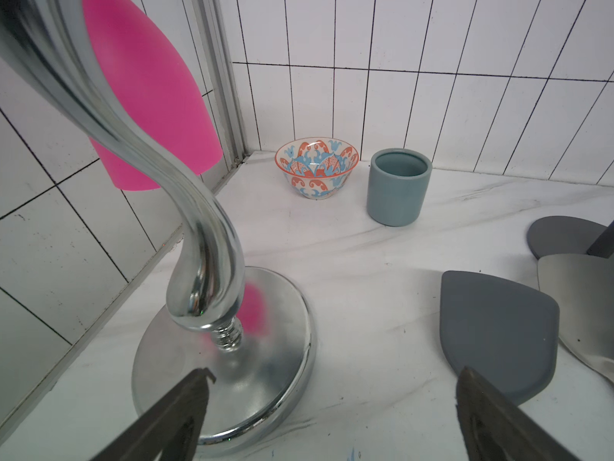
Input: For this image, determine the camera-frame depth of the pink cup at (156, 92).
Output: About 17.6 cm.
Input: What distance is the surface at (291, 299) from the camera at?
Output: About 23.9 cm.
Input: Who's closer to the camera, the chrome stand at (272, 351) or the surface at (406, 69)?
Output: The chrome stand at (272, 351).
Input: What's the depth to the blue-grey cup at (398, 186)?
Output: About 28.8 cm.
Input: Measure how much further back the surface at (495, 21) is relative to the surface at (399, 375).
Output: About 12.9 cm.
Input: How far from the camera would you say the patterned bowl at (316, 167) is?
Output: About 41.2 cm.
